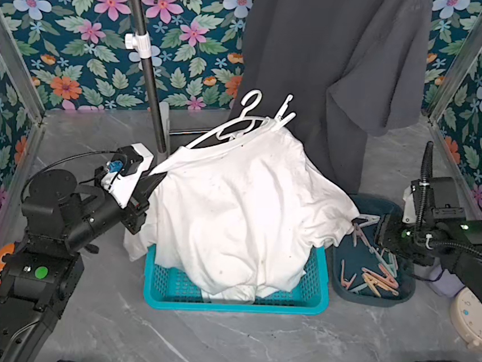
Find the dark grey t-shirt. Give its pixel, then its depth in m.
(337, 36), 0.710 m
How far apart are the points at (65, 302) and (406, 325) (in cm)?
68.4
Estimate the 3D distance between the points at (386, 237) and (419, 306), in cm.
24.0
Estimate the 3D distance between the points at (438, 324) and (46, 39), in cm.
111.8
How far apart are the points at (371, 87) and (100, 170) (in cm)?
45.1
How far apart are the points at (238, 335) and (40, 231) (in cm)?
49.8
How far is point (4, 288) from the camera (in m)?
0.494
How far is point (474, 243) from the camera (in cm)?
55.9
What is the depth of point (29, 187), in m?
0.513
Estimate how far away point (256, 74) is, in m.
0.927
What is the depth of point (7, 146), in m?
1.121
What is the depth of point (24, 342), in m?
0.461
